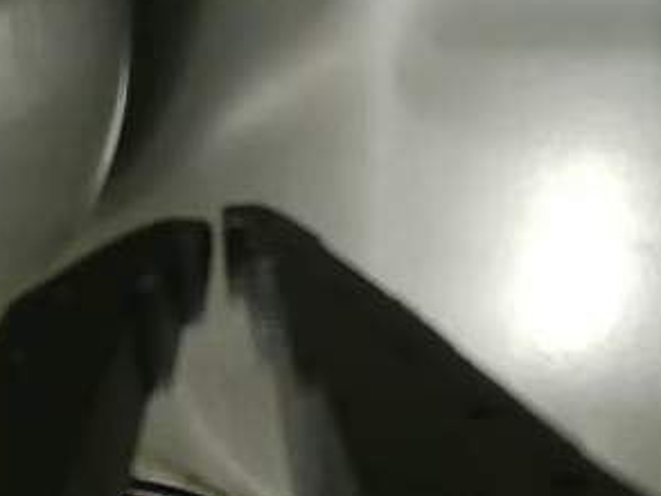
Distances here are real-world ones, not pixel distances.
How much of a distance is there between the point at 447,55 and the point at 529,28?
0.047ft

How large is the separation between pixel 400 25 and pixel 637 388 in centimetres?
6.9

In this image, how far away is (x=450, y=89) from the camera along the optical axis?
0.466 feet

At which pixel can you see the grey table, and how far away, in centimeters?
[659, 62], 12.1 centimeters

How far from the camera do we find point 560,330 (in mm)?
154

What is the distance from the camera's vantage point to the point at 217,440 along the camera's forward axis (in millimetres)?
223

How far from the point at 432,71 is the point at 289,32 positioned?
0.025m

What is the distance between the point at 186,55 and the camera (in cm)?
16.8

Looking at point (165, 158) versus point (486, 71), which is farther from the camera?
point (165, 158)

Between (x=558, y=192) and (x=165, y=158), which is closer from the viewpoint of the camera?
(x=558, y=192)

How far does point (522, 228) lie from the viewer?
0.486 feet

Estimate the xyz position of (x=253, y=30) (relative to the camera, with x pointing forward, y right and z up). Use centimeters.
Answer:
(15.6, -1.2, 3.6)

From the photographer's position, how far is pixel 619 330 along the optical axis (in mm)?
147

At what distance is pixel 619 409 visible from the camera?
15.5 centimetres

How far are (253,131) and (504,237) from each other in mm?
48

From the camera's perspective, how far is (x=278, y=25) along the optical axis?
0.502ft

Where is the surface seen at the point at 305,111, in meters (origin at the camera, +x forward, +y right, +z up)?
(0.160, -0.004, 0.023)
